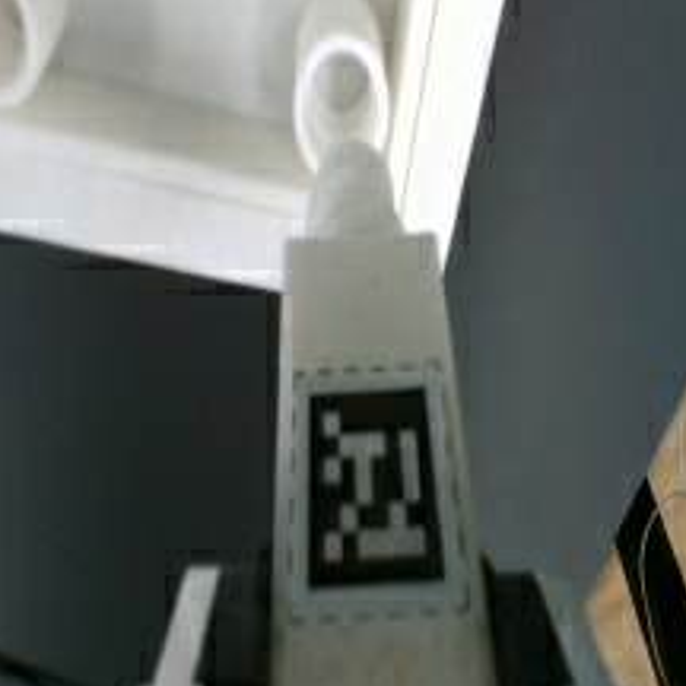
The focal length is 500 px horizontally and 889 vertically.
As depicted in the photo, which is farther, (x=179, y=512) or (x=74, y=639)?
(x=74, y=639)

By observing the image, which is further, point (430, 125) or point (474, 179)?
point (474, 179)

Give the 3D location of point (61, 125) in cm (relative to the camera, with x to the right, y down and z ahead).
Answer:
(-9.9, -4.3, 17.8)

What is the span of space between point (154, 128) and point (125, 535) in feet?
0.544

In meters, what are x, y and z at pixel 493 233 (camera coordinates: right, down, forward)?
(0.069, -0.028, 0.228)

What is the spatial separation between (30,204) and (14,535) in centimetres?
16.3

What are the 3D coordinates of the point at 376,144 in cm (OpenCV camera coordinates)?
(1.2, -4.0, 18.1)

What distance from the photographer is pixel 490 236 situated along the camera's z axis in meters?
0.228

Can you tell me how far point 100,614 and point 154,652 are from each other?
0.128 feet

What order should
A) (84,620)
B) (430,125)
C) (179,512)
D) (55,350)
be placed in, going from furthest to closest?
(84,620) → (179,512) → (55,350) → (430,125)

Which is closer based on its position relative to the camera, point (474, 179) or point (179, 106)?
point (179, 106)

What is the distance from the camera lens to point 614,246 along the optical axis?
0.232 meters

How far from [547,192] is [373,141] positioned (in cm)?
8.8

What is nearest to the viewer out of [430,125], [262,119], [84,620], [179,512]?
[430,125]

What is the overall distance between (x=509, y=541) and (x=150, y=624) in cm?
23.3

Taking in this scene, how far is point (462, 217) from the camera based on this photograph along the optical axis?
224mm

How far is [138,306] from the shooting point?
0.776 ft

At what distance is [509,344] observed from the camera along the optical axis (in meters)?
0.252

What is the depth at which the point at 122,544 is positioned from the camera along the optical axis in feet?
0.986

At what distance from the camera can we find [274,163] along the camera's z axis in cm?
19.0

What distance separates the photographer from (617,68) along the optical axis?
20.1 cm

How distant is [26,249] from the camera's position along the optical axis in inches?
8.78

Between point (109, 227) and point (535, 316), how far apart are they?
0.627ft
